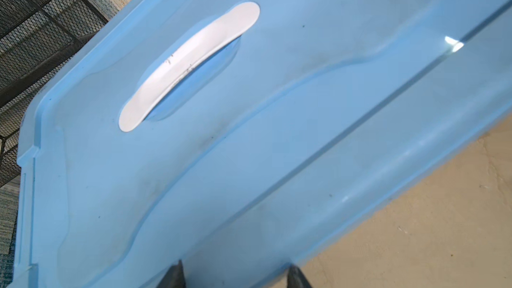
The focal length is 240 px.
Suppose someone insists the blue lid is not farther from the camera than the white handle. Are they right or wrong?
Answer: right
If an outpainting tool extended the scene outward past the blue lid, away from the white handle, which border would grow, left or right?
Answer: right
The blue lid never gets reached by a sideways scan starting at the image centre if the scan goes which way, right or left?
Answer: left
